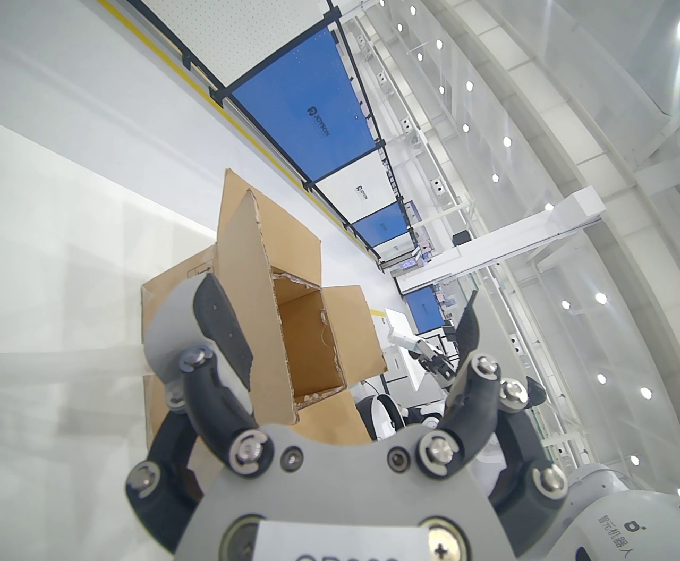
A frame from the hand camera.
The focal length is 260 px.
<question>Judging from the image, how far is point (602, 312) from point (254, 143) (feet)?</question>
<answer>Approx. 30.8 ft</answer>
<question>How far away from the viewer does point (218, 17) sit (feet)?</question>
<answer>Approx. 5.1 ft</answer>
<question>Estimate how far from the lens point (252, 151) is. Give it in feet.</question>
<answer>Approx. 7.6 ft</answer>
